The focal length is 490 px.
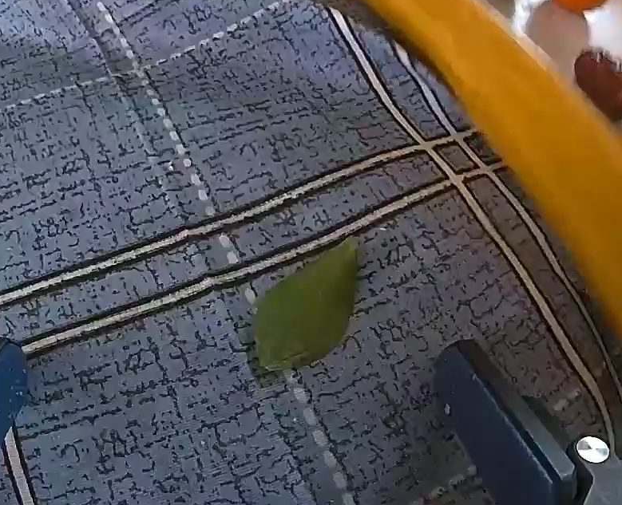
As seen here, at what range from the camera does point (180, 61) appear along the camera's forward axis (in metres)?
0.154

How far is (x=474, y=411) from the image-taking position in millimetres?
95

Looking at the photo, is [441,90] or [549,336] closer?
[549,336]

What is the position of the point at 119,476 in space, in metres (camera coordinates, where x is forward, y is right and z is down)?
(0.097, -0.041, 0.052)

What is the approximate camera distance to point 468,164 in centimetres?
15.2

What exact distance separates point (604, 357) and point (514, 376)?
33 mm

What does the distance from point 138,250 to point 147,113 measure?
0.158 feet

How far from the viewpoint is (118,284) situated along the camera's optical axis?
4.66 inches

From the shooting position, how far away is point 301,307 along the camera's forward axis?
12.3cm

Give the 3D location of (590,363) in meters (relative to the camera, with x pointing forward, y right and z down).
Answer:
(0.123, 0.081, 0.033)

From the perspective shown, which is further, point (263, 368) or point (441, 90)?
point (441, 90)

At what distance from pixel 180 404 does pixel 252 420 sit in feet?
0.056

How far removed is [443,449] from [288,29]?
5.19 inches

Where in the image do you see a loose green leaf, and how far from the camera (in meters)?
(308, 309), 0.123 meters

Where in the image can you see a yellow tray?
[520, 130]

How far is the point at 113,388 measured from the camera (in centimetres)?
10.6

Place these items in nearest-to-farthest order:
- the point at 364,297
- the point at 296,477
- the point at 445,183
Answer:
the point at 296,477 → the point at 364,297 → the point at 445,183

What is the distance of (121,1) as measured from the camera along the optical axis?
145 millimetres

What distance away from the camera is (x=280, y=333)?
119 mm
